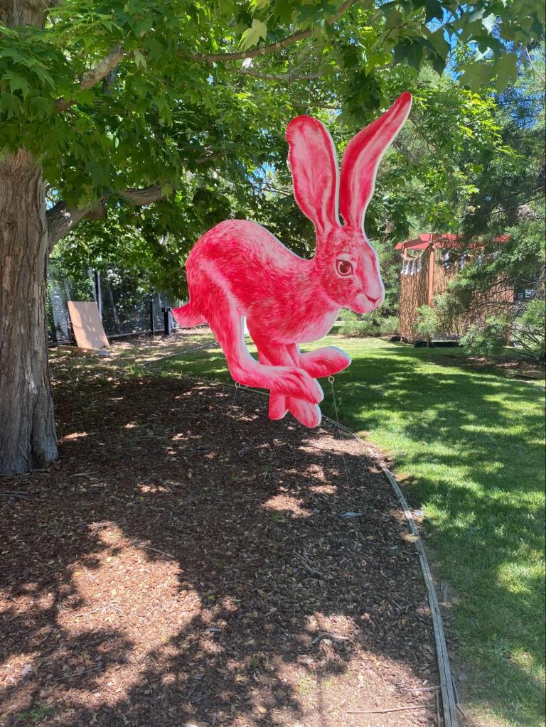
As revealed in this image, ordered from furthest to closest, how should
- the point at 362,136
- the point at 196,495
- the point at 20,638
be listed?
1. the point at 196,495
2. the point at 20,638
3. the point at 362,136

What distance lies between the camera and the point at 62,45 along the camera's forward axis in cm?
315

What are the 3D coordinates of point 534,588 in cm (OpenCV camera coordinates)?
(185, 159, 369)

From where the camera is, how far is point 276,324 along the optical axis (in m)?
2.67

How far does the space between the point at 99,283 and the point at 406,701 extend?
14853 mm

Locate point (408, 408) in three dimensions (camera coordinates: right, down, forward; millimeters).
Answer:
(2209, 742, 8531)

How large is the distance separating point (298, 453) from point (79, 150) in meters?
3.94

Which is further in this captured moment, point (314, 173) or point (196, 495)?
point (196, 495)

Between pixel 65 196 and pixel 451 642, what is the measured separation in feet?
13.9

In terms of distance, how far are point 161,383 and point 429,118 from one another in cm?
559

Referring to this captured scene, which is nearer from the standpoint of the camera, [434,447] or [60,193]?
[60,193]

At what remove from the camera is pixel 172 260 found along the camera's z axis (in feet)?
23.6

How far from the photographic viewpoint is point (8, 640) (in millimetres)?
2977

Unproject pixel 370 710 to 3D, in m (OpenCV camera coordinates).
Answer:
(0.51, 1.81, 2.73)

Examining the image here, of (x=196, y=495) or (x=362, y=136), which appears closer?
(x=362, y=136)

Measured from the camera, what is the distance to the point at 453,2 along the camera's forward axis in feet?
8.44

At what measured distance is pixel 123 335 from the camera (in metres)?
16.8

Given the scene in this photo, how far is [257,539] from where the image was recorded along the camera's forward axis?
13.5ft

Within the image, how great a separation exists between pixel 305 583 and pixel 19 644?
5.94ft

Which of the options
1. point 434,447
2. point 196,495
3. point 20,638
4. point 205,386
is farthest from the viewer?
point 205,386

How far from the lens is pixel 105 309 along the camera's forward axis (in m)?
16.2

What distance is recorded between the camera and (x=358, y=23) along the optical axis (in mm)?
4930

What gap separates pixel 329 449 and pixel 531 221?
6590 millimetres
